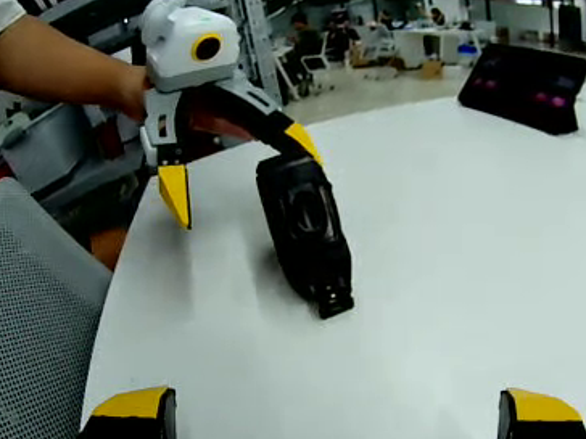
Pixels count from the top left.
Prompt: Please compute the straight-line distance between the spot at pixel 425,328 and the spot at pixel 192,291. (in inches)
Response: 7.1 inches

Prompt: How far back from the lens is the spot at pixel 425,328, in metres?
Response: 0.185 metres

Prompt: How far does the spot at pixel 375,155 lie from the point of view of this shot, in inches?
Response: 16.3 inches

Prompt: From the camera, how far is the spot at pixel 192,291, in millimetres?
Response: 267 millimetres

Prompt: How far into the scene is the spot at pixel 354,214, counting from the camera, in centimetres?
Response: 30.8 centimetres

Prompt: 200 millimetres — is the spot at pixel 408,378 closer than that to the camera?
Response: Yes

